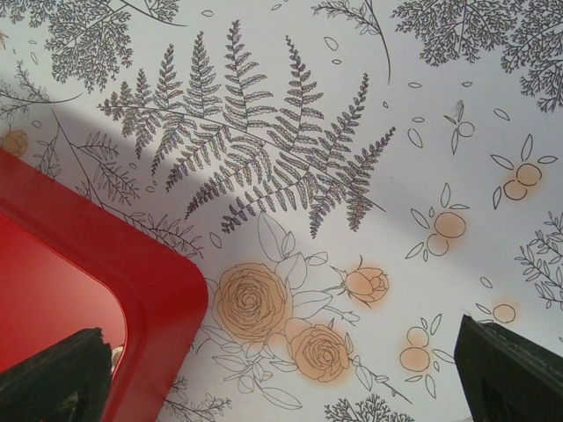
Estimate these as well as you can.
**If I wanted my jaws lined up with the red tray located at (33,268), how far would I slide sideways, in cm?**
15.1 to the left

**The red tray — how far ahead of the fingertips along the approach axis, in cm? Just the number.**
10.9

